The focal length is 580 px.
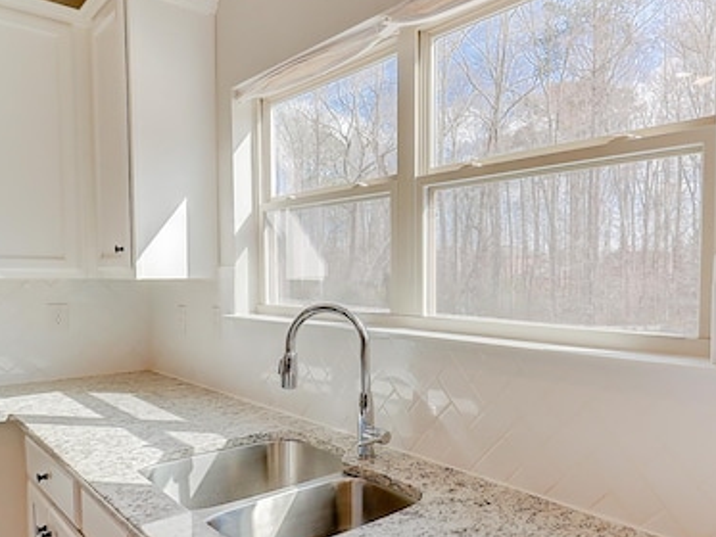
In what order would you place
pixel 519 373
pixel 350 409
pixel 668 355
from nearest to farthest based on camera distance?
pixel 668 355 → pixel 519 373 → pixel 350 409

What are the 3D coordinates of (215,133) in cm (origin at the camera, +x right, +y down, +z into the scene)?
(-52, -51, 243)

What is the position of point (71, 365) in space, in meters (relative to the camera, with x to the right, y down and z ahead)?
(-1.25, 0.45, 2.84)

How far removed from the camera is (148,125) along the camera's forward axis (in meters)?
2.28

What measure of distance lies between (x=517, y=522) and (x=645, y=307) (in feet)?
1.60

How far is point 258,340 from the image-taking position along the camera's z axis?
215cm

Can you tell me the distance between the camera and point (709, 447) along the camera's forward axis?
88cm

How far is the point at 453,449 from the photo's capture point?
1359 mm

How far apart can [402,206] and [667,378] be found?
903mm

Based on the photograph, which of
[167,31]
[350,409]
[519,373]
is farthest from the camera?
[167,31]

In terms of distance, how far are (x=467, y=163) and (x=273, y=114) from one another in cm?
108

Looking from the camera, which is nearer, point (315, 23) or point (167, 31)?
point (315, 23)

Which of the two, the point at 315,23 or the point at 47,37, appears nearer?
the point at 315,23

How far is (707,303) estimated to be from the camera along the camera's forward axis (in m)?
0.97

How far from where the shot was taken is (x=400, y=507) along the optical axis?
1.30 m

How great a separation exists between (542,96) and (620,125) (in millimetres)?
227

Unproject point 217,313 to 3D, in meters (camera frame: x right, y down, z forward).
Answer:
(-0.54, 0.19, 2.43)

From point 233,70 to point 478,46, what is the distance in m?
1.14

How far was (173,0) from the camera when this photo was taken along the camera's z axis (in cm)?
234

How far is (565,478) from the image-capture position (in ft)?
3.62

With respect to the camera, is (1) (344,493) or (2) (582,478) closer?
(2) (582,478)

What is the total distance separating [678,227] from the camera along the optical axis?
3.41 ft

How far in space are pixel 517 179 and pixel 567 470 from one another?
674 mm
